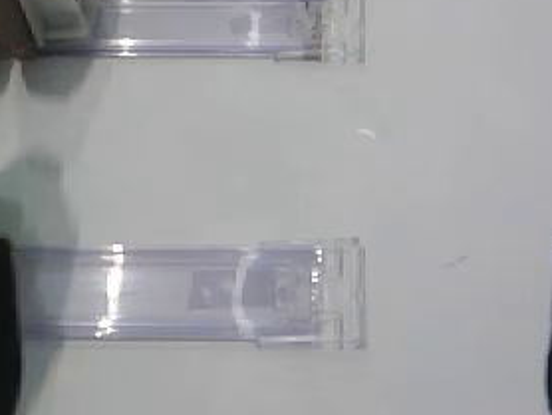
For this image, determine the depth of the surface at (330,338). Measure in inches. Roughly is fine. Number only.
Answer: 13
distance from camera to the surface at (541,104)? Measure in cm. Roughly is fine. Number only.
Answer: 39
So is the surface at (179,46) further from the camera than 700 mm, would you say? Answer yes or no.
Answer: No.
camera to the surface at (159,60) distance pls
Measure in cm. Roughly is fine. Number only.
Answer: 41
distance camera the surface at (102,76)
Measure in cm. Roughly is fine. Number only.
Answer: 41
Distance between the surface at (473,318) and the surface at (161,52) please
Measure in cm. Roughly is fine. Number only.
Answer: 17
